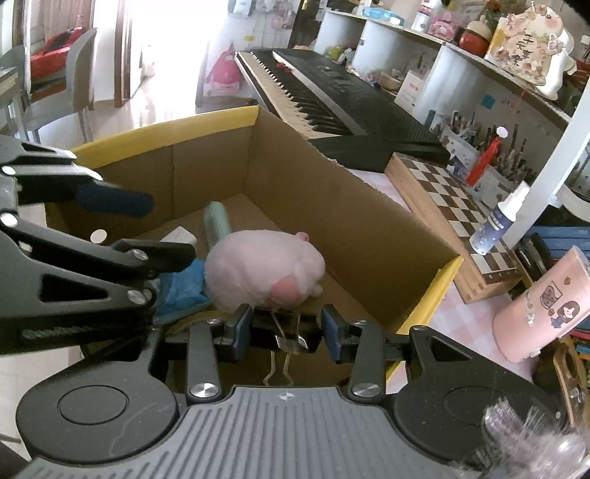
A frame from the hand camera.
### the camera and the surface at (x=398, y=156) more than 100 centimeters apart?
No.

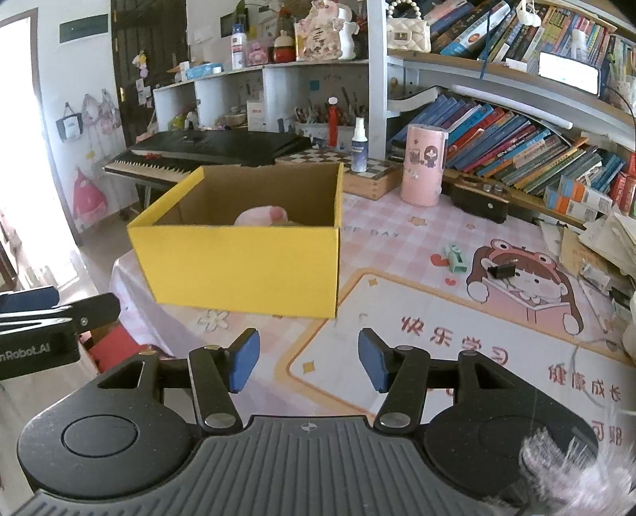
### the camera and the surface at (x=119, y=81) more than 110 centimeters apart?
Yes.

